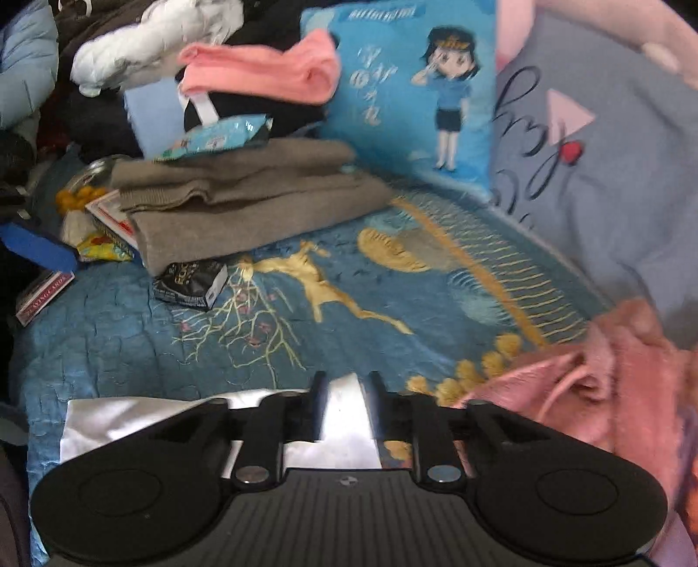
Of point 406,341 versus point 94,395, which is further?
point 406,341

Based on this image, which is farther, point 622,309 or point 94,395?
point 622,309

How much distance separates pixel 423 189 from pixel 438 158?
6.3 cm

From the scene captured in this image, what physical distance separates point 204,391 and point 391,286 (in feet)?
0.693

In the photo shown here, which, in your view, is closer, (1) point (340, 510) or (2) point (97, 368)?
(1) point (340, 510)

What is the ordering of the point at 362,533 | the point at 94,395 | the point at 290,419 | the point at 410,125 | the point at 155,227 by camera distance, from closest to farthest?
the point at 362,533, the point at 290,419, the point at 94,395, the point at 155,227, the point at 410,125

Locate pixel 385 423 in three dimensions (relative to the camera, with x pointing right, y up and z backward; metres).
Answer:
(0.010, -0.035, -0.091)

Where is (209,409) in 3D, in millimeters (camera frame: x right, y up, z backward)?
(-39, -29, -80)

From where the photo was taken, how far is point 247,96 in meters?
0.433

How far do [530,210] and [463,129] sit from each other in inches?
7.05

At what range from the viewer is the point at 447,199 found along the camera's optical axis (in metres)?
0.526

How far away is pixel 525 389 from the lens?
23.0cm

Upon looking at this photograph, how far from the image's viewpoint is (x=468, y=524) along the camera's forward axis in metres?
0.042

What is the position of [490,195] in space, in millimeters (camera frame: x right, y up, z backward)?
(249, 196, -521)

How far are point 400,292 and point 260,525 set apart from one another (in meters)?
0.305

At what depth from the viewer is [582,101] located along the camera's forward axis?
1.177 feet

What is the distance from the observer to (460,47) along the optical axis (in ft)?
1.292

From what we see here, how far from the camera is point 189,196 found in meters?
0.323

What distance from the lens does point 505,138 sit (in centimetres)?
49.5

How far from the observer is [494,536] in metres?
0.039

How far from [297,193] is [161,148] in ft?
0.818

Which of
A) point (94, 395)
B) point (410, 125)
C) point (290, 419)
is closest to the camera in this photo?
point (290, 419)

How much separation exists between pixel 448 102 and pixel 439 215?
0.202 metres
